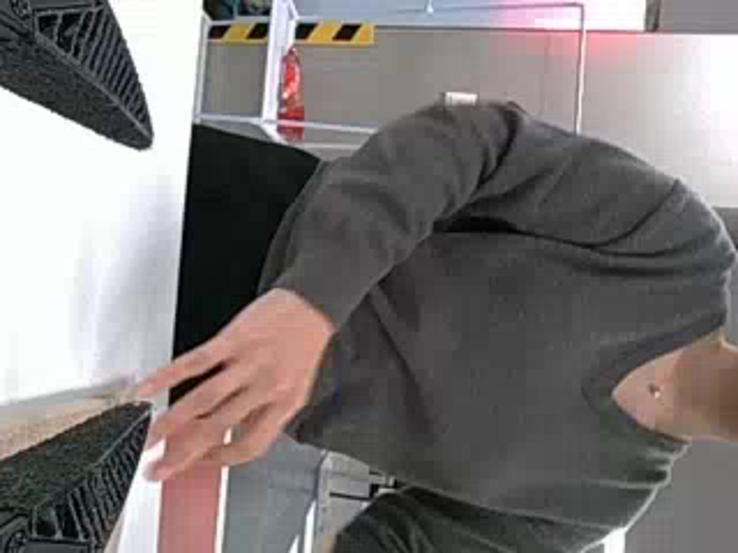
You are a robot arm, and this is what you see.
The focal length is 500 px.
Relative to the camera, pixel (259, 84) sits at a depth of 2.10 meters.
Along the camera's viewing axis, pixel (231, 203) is 0.64 meters out.
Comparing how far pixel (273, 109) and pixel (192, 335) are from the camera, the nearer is pixel (192, 335).
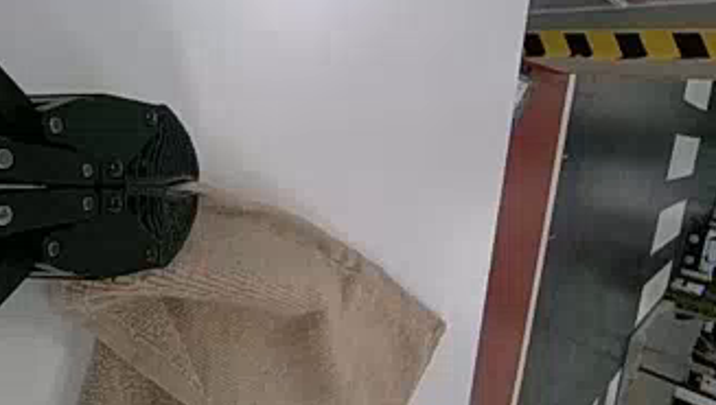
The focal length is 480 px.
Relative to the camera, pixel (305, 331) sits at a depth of 0.29 meters.
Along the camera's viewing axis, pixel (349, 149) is 0.30 meters out.
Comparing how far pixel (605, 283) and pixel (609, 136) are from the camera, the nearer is pixel (609, 136).
